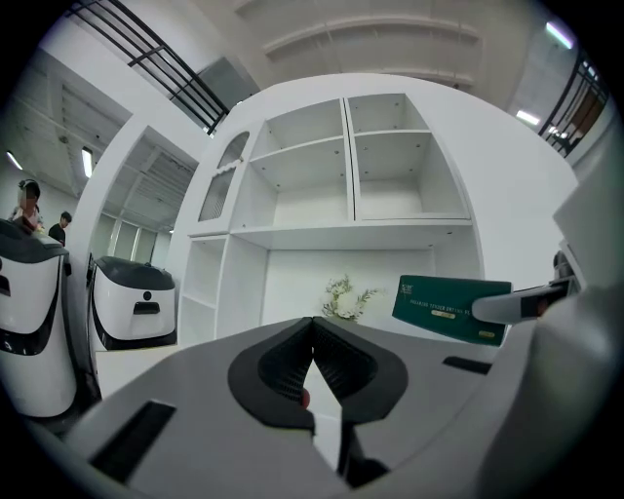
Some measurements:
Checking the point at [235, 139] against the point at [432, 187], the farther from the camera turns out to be the point at [235, 139].
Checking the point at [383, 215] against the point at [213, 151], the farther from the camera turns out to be the point at [213, 151].
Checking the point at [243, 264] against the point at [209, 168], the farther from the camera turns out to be the point at [209, 168].
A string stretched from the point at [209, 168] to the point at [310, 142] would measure 133.4 cm.
